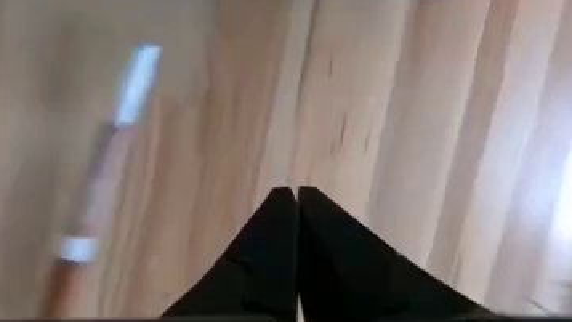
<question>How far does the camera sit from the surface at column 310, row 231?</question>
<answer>0.086 metres</answer>
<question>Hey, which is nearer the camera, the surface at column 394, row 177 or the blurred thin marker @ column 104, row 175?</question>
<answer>the blurred thin marker @ column 104, row 175</answer>
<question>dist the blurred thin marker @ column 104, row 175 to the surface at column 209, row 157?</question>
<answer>0.044 metres</answer>
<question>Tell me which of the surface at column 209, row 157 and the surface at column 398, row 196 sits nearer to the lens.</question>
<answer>the surface at column 209, row 157</answer>
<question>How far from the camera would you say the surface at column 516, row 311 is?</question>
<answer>0.311 metres</answer>
